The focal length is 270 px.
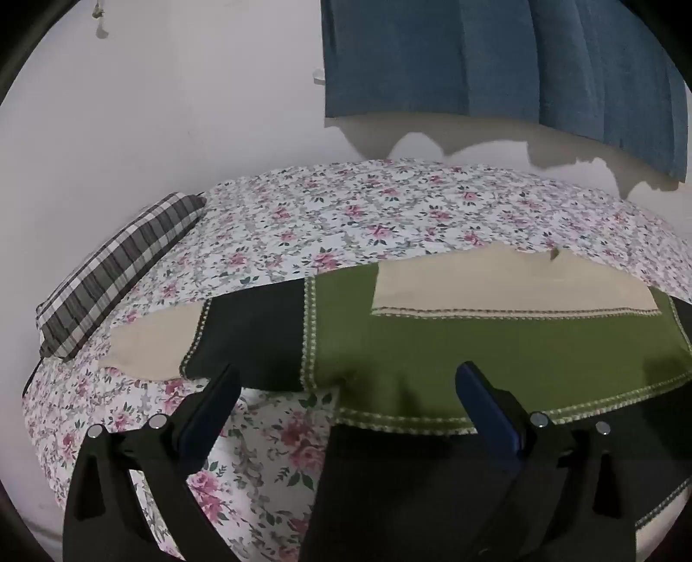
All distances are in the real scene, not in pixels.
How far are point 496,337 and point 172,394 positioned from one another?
0.33 m

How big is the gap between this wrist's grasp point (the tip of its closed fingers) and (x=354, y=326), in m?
0.12

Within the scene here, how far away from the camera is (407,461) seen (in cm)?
14.8

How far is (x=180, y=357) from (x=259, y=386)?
11.0 cm

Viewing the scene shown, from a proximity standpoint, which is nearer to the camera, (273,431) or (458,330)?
(273,431)

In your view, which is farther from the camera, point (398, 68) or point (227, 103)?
point (227, 103)

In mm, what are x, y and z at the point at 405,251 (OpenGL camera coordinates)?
(77, 55, -360)

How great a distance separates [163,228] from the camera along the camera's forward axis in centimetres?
47.3

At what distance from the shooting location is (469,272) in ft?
0.96

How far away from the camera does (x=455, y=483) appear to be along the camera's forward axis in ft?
0.42

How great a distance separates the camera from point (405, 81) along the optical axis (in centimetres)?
49.0

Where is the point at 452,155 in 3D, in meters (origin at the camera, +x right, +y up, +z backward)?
(0.317, 0.417, -0.695)

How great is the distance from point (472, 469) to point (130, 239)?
63.6 centimetres

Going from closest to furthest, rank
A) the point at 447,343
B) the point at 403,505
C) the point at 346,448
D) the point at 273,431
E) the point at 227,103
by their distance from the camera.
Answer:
the point at 403,505
the point at 346,448
the point at 273,431
the point at 447,343
the point at 227,103

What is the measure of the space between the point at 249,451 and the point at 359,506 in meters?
0.10

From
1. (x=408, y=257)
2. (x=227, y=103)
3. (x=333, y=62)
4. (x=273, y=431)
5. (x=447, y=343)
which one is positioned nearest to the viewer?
(x=273, y=431)

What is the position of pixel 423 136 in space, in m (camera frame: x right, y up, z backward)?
(0.221, 0.465, -0.678)

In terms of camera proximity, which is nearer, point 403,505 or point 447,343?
point 403,505

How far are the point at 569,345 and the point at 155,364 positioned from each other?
0.45 m

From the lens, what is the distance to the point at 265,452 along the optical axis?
170 mm

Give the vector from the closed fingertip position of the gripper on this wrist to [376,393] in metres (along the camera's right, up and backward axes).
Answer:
(0.021, -0.044, -0.062)

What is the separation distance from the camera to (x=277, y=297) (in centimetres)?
29.4

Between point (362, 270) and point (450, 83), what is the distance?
573 mm

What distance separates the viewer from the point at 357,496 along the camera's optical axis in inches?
5.17

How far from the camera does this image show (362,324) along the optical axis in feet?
0.82

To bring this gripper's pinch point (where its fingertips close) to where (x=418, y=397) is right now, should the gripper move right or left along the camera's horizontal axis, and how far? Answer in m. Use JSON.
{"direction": "right", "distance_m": 0.053}

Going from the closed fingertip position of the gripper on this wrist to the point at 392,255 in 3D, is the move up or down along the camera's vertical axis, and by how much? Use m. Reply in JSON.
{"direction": "up", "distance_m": 0.084}
